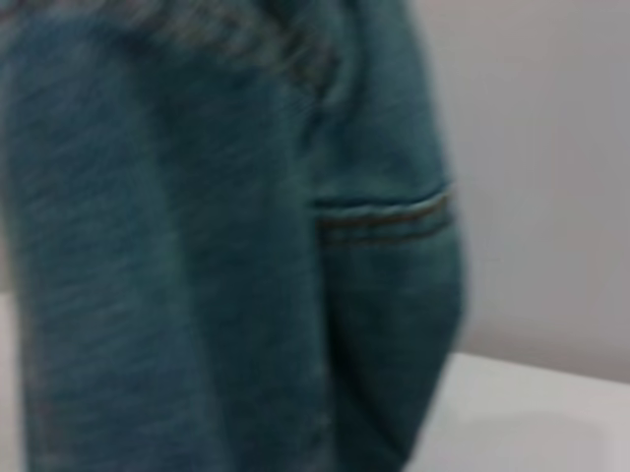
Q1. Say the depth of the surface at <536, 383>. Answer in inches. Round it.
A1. about 15 in

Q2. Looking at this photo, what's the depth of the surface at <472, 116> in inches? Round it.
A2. about 15 in

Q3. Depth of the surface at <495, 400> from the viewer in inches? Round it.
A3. about 14 in

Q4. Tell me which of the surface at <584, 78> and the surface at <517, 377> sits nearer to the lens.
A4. the surface at <584, 78>

